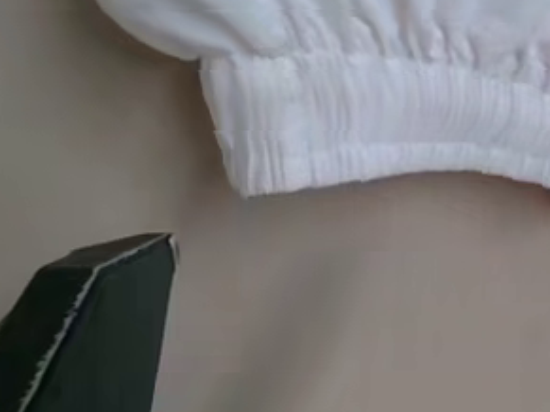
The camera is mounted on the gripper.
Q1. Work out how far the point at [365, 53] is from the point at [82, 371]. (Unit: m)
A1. roughly 0.081 m

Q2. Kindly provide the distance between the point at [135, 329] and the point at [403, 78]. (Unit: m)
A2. roughly 0.074 m

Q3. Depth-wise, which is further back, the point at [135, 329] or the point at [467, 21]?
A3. the point at [467, 21]

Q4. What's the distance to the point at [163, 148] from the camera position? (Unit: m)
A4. roughly 0.128 m

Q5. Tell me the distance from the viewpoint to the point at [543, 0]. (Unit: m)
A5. roughly 0.148 m

